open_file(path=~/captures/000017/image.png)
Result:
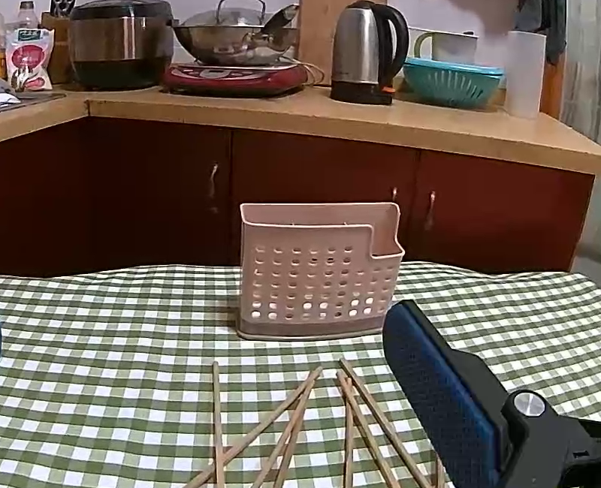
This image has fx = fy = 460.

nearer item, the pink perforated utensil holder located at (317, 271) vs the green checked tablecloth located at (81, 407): the green checked tablecloth
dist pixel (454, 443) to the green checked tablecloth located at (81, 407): 40.3cm
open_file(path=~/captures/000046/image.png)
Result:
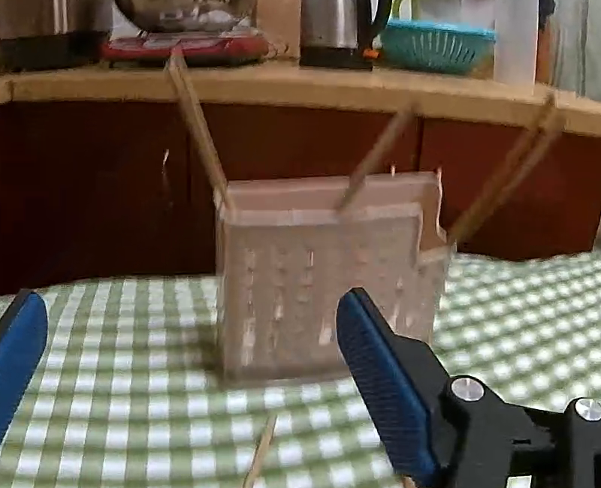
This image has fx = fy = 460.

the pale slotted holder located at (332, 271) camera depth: 31.8cm
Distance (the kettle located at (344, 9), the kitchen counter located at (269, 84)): 28.2cm
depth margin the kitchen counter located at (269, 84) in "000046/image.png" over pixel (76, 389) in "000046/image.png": 33.7cm
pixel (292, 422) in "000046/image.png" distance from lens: 32.3cm
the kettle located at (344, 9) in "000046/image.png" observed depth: 79.5cm
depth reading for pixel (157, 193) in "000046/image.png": 76.3cm
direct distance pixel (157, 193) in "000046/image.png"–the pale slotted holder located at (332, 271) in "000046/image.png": 52.9cm
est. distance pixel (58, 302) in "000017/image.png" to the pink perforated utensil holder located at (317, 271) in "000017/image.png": 33.4cm
